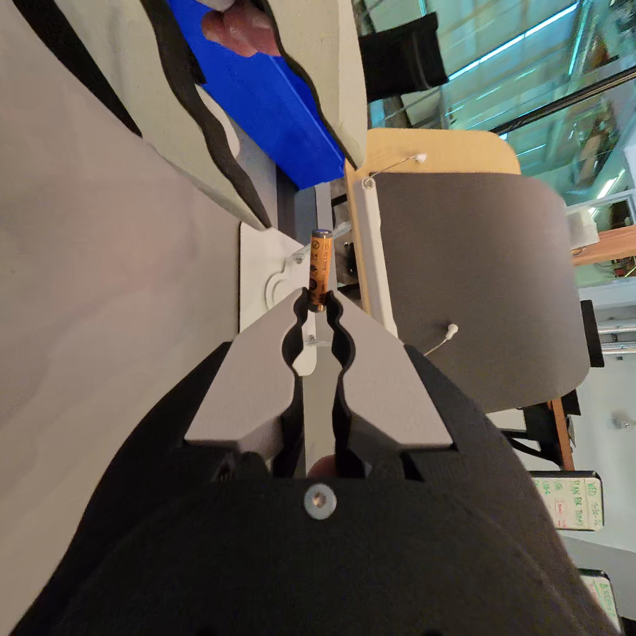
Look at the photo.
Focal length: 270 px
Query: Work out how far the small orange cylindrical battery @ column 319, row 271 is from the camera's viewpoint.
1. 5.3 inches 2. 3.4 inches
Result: 1
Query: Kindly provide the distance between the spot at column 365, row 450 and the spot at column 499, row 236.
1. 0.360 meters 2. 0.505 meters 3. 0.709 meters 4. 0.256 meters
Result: 1
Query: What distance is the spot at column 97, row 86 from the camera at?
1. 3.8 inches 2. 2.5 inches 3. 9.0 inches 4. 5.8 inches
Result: 1
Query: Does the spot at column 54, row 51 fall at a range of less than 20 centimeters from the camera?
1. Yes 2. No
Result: 1
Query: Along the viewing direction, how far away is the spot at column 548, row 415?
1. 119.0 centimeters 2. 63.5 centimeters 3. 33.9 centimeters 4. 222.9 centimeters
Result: 1
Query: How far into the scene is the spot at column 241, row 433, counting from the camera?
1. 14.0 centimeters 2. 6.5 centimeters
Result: 2
